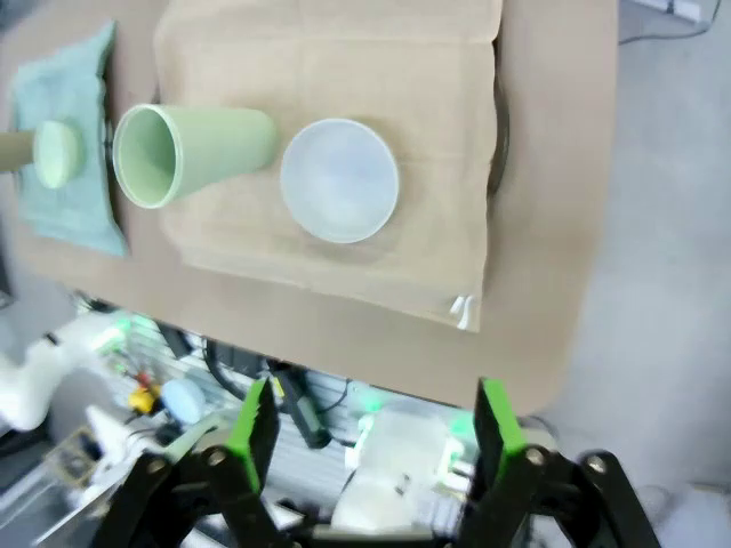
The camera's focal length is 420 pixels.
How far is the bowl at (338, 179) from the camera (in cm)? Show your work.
True size ≈ 11.7 cm
Edge pixels: (339, 119), (339, 242)
Size in pixels = 242 − 119 = 123 px
Distance = focal length × true size / size in pixels = 420 × 11.7 / 123 = 40.0 cm
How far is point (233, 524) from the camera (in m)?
0.079
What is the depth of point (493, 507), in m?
0.083
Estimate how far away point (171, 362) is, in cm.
89.4
